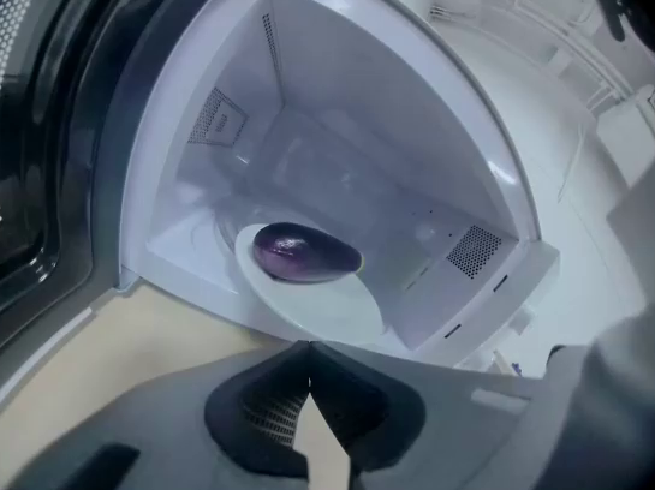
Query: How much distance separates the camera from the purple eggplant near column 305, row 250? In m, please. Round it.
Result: 0.14 m.
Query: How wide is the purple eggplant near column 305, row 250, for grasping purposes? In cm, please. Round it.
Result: 5 cm.
